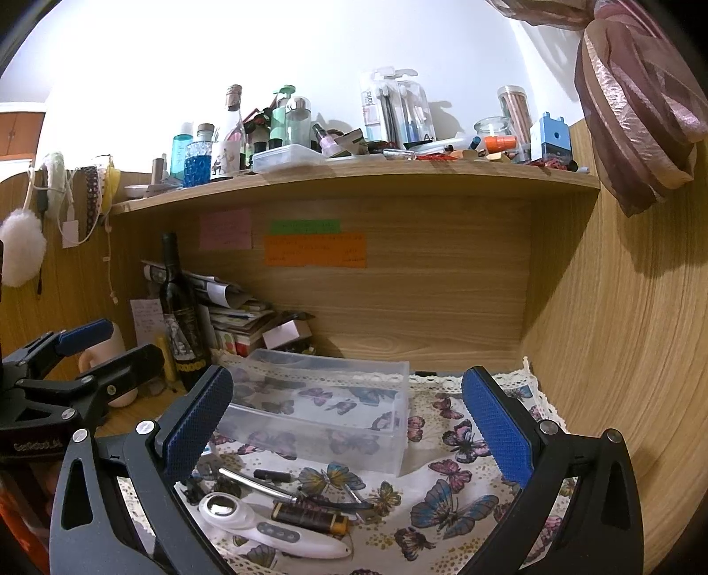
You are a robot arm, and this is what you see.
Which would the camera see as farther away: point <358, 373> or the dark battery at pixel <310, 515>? point <358, 373>
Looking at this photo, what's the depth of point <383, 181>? 29.9 centimeters
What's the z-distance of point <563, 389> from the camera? 27.5 centimeters
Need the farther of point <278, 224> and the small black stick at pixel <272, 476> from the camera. point <278, 224>
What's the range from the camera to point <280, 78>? 45.7 centimeters
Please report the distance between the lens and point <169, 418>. 6.8 centimeters
